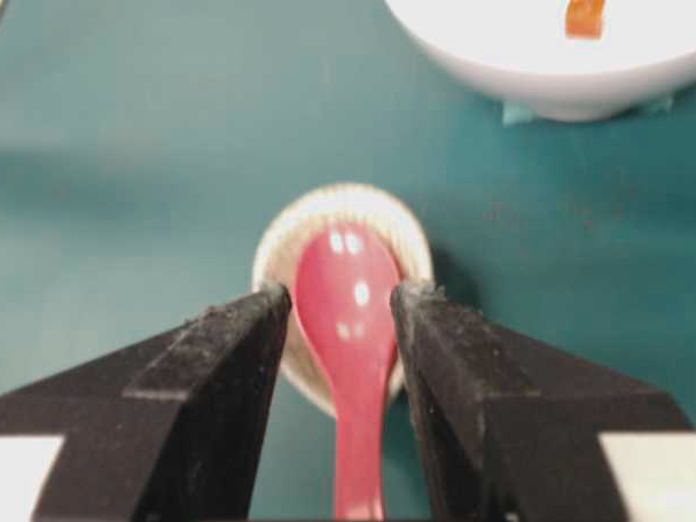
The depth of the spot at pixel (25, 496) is 7.6 cm.
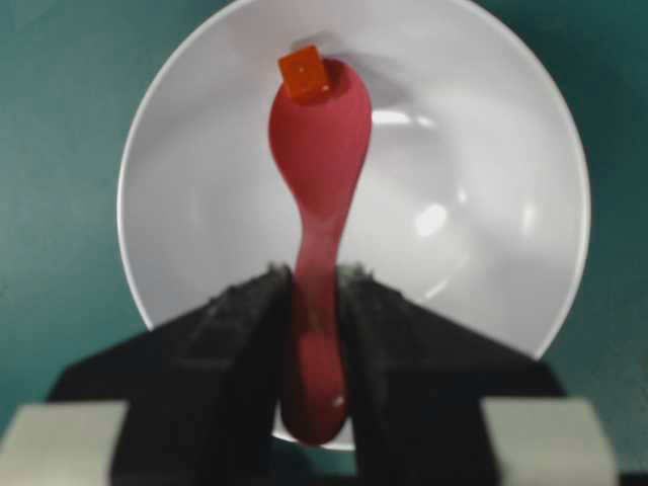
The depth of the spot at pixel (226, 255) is 25.8 cm.
